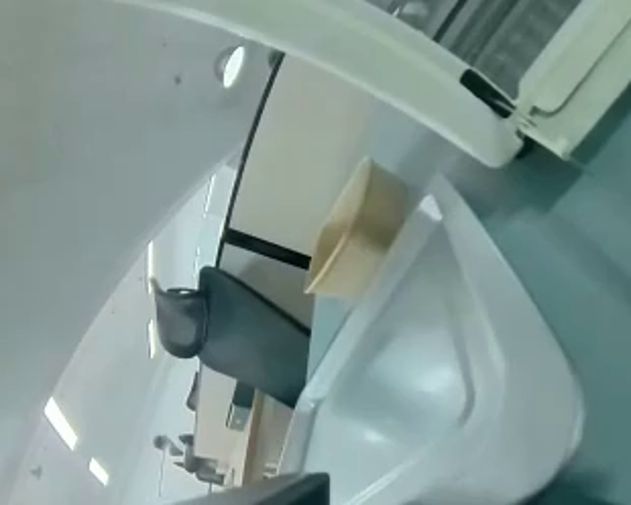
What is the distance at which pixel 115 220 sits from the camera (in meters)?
2.971

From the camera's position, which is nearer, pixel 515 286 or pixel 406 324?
pixel 515 286

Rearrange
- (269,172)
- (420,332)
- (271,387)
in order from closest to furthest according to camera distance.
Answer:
1. (420,332)
2. (269,172)
3. (271,387)

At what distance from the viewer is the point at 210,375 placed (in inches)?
47.13

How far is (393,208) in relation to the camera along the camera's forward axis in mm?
279

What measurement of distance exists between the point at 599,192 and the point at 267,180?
29.21 inches

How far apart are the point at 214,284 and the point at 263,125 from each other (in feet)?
1.289

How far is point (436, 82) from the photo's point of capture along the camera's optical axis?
106 millimetres

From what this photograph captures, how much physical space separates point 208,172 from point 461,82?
482.8 cm

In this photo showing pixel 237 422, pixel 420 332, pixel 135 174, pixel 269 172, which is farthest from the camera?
pixel 135 174

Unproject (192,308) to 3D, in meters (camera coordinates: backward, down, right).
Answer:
(-0.828, 0.142, -0.339)

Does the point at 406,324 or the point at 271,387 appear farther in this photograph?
the point at 271,387

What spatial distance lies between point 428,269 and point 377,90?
0.351 feet

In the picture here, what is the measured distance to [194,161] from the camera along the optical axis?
438.1 centimetres

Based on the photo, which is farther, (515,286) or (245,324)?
(245,324)

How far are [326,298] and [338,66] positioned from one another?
0.389 metres

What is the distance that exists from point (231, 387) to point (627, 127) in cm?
137.9

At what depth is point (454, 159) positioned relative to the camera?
0.216 meters

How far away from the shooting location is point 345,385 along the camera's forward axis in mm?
255

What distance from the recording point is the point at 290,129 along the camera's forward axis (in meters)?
0.705

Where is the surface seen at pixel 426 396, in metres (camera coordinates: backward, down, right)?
(-0.128, 0.068, 0.051)

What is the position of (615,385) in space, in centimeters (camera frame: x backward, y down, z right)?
(-5.6, 3.5, 8.6)

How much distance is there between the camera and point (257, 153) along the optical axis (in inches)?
29.29
